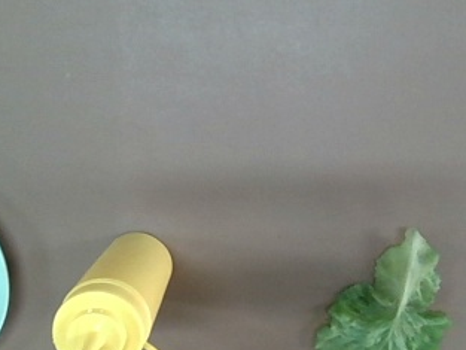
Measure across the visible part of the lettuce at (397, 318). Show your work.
True size ≈ 10.8 cm
Endpoints: (344, 289), (441, 342)
Apparent size = sqrt((441 - 344)^2 + (342 - 289)^2) = 111 px
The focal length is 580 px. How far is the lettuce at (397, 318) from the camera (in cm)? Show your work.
Distance = focal length * true size / apparent size = 580 * 10.8 / 111 = 56.4 cm
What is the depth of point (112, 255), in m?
0.468
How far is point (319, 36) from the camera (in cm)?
50.4
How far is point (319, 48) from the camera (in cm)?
50.6
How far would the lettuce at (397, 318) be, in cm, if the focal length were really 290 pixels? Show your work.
Distance = focal length * true size / apparent size = 290 * 10.8 / 111 = 28.2 cm
